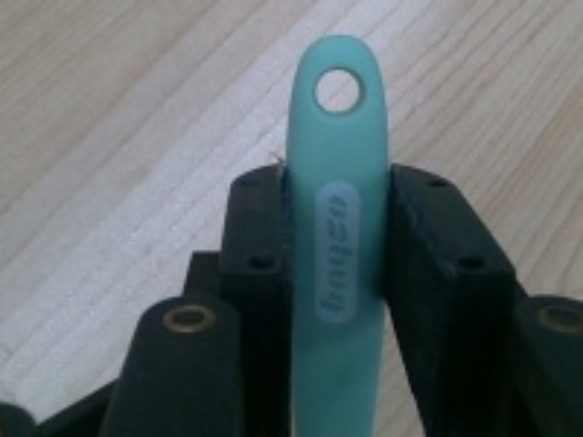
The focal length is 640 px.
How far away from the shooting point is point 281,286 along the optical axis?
0.255ft

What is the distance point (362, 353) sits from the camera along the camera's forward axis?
11.1 centimetres

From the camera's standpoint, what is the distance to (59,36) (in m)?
0.185

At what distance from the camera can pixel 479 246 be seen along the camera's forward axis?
82 millimetres

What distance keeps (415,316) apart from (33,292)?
0.126 meters

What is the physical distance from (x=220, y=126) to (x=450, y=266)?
0.389 ft

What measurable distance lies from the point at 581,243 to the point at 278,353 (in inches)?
5.37

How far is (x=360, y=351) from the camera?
11.0 cm

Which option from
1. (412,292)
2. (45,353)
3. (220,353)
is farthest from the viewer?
(45,353)

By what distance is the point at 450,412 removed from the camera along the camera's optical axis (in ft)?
0.274

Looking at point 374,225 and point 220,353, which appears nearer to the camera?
point 220,353

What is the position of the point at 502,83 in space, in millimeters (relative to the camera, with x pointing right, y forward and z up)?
(63, 190, 41)

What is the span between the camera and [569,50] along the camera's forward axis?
7.55 inches

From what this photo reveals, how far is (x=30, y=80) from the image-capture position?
7.22 inches

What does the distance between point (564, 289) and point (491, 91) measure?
0.061 metres

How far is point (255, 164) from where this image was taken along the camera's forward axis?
0.184 meters

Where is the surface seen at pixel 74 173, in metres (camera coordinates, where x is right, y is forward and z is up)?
(-0.063, 0.182, 0.013)

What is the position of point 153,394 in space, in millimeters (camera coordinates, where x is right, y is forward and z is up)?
(-13, 61, -17)

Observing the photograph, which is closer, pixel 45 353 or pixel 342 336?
pixel 342 336

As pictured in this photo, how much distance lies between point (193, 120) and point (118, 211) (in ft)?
0.112

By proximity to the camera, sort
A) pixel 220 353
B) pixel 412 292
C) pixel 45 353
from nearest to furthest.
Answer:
1. pixel 220 353
2. pixel 412 292
3. pixel 45 353

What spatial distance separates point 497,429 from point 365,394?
3.7cm

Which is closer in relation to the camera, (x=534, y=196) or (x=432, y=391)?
(x=432, y=391)
